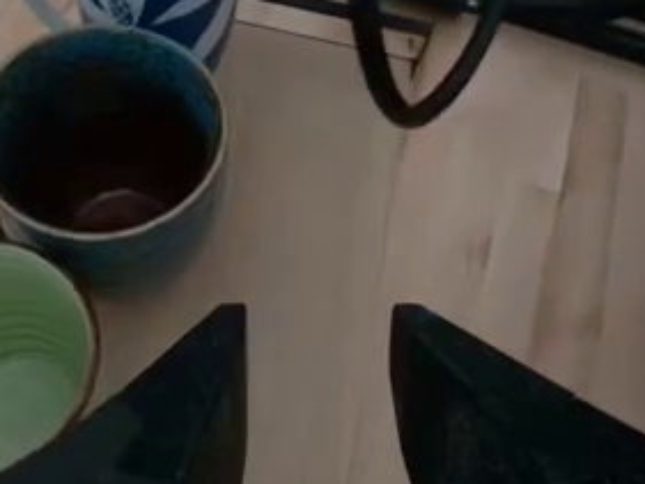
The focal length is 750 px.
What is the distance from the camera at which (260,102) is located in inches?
17.06

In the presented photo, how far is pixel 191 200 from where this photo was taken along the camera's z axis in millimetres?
274

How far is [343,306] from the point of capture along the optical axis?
388mm

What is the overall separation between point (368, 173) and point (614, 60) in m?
0.371

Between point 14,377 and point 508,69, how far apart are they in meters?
0.510

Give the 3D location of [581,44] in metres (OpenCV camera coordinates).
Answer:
(0.232, -0.179, 0.683)

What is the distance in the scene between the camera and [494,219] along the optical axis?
0.595m

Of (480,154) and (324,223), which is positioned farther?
(480,154)

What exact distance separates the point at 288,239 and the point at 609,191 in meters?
0.338

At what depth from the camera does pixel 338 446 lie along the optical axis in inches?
14.07

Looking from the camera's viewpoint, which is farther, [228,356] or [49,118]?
[49,118]

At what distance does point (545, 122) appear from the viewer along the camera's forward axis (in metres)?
0.642

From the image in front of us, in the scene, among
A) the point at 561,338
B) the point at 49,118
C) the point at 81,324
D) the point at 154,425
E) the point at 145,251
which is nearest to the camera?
the point at 154,425

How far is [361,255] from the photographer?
0.402m

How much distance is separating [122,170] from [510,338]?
1.058 feet

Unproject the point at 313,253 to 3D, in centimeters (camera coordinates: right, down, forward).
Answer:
(-0.6, 0.6, 39.8)

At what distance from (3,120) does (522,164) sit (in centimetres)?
44.1

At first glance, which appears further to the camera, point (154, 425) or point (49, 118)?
point (49, 118)

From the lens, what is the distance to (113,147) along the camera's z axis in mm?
345

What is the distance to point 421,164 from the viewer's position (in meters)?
0.607

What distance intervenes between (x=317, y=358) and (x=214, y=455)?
302mm

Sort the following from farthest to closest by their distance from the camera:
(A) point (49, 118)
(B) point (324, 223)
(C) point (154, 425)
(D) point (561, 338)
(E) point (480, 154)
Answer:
(E) point (480, 154)
(D) point (561, 338)
(B) point (324, 223)
(A) point (49, 118)
(C) point (154, 425)

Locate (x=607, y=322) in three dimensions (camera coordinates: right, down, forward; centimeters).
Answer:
(21.0, 5.9, 57.2)
